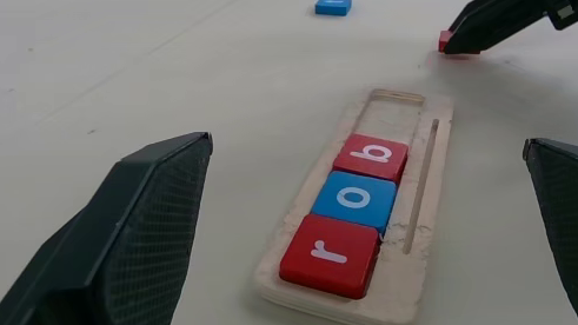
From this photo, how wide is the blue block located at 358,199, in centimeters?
2.9 cm.
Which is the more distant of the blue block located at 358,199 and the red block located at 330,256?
The blue block.
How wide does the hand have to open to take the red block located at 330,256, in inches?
1.2 in.
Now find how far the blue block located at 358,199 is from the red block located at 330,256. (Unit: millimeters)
32 mm.
